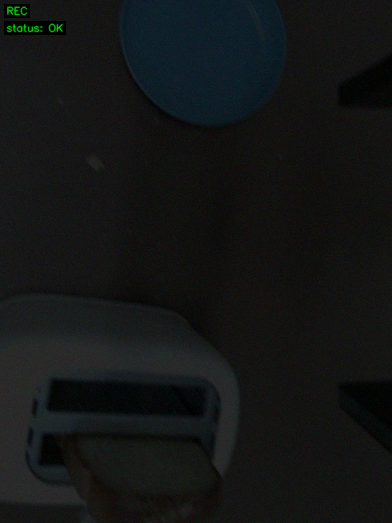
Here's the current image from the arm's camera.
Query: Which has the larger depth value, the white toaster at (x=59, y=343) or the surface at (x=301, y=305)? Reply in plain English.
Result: Between the white toaster at (x=59, y=343) and the surface at (x=301, y=305), the more distant from the lens is the surface at (x=301, y=305).
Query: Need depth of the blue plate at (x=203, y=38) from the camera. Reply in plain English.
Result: By my estimate, the blue plate at (x=203, y=38) is 0.514 m from the camera.
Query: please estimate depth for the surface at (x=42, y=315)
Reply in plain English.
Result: In this image, the depth of the surface at (x=42, y=315) is roughly 0.399 m.
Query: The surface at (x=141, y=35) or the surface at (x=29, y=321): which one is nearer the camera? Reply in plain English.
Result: Looking at the surface at (x=141, y=35) and the surface at (x=29, y=321), what sits nearer the lens is the surface at (x=29, y=321).
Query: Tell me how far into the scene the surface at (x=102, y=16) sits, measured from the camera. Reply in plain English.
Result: In this image, the depth of the surface at (x=102, y=16) is roughly 0.479 m.
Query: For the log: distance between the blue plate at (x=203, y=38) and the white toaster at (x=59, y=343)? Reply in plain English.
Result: Between the blue plate at (x=203, y=38) and the white toaster at (x=59, y=343), the distance is 0.374 m.
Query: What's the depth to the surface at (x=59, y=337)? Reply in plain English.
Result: The surface at (x=59, y=337) has a depth from the camera of 0.357 m.
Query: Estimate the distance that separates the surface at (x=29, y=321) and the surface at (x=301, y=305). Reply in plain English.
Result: A string stretched from the surface at (x=29, y=321) to the surface at (x=301, y=305) would measure 0.346 m.
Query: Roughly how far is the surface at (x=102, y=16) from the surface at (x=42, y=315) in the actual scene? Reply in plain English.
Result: The segment joining the surface at (x=102, y=16) and the surface at (x=42, y=315) has a length of 0.325 m.
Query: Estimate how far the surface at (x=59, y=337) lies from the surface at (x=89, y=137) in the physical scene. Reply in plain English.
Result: distance from the surface at (x=89, y=137) to the surface at (x=59, y=337) is roughly 0.233 m
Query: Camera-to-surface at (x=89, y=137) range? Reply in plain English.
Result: Along the camera's viewing axis, the surface at (x=89, y=137) is 0.490 m out.
